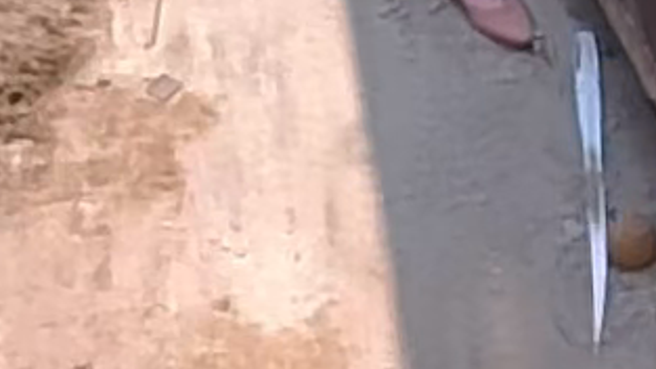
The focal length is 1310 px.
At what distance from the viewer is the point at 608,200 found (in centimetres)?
177.6

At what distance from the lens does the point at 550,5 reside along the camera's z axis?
6.685 feet

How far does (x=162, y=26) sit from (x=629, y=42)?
75.8 cm

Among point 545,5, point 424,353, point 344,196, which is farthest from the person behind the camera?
point 545,5

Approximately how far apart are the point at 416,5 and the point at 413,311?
590 millimetres

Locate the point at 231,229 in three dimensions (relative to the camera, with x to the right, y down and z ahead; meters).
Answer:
(-0.134, 0.063, 1.839)

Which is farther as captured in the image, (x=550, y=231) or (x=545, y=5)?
(x=545, y=5)

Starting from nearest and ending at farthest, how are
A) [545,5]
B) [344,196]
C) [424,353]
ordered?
1. [424,353]
2. [344,196]
3. [545,5]

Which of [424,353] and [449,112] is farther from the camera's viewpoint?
[449,112]

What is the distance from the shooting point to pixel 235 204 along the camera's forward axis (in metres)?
1.87

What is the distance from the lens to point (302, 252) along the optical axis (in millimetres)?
1800

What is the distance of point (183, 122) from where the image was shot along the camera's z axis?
1.98 metres

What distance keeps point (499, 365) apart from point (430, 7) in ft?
2.19

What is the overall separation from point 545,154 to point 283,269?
40.8 centimetres

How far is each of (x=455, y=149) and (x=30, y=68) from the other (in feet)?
2.18

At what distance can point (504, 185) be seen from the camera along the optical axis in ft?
6.01

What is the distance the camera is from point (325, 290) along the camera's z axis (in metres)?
1.76

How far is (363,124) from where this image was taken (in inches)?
76.59

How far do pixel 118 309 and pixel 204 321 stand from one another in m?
0.12

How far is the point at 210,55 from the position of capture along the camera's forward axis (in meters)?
2.07

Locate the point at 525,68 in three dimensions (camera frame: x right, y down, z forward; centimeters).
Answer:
(29.6, -17.5, 196.9)

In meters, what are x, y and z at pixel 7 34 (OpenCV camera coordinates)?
(-0.490, -0.229, 2.037)

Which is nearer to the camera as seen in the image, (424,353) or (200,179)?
(424,353)
